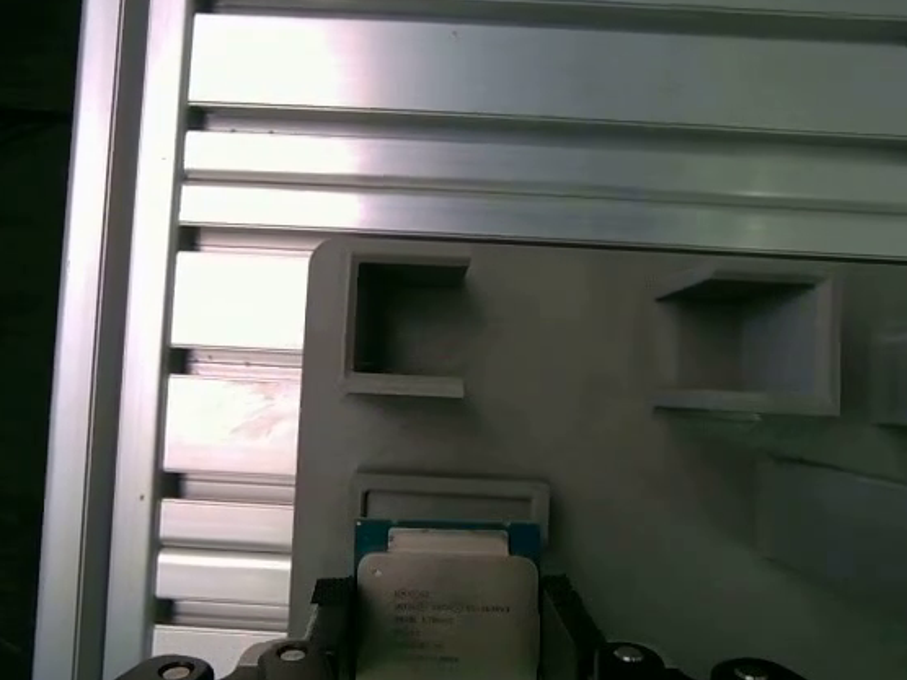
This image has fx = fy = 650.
Looking at the grey fixture block at x=747, y=335, how wide is it?
A: 49 millimetres
B: 24 millimetres
C: 12 millimetres
Answer:
A
From this vantage point, how far off is the grey fixture block at x=747, y=335?
A: 404 millimetres
B: 842 millimetres
C: 93 millimetres
D: 194 millimetres
Answer:
D
